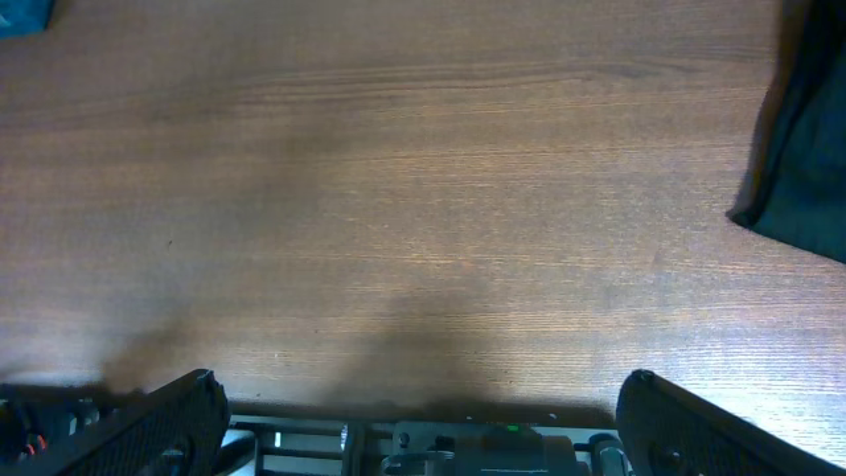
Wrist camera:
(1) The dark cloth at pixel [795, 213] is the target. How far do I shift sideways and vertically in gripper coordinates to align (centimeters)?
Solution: 30.0 centimeters right, 5.4 centimeters down.
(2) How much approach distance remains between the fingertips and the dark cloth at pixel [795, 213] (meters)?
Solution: 0.248 meters.
